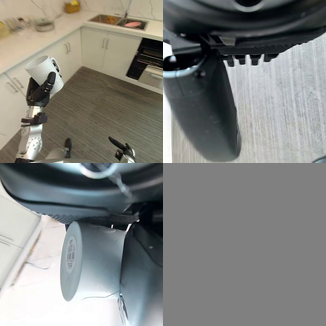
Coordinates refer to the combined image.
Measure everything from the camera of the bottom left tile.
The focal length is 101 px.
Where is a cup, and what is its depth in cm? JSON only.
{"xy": [91, 262], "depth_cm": 6.6}
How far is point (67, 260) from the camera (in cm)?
8.3
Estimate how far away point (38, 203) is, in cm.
5.5
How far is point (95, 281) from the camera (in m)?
0.066
